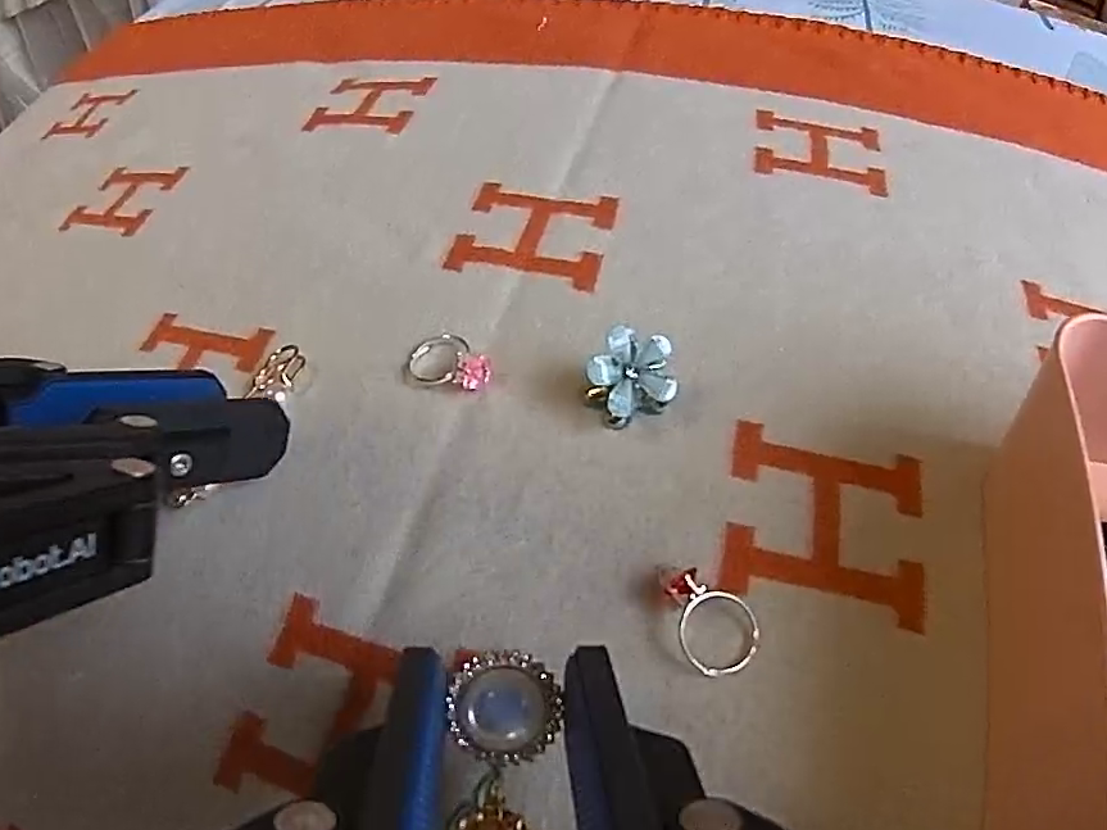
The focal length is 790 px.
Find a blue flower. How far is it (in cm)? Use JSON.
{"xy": [630, 377], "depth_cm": 17.4}
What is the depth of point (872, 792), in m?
0.125
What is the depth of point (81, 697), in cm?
15.6
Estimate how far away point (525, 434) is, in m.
0.182
